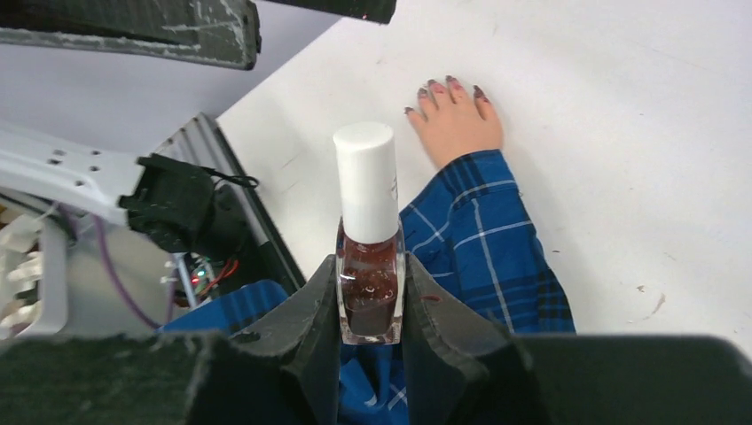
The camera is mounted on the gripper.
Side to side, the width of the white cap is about 15 millimetres.
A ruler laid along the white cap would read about 33 millimetres.
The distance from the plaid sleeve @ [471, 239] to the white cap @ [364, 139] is 252 millimetres.
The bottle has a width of 19 millimetres.
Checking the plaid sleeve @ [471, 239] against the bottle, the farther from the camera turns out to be the plaid sleeve.
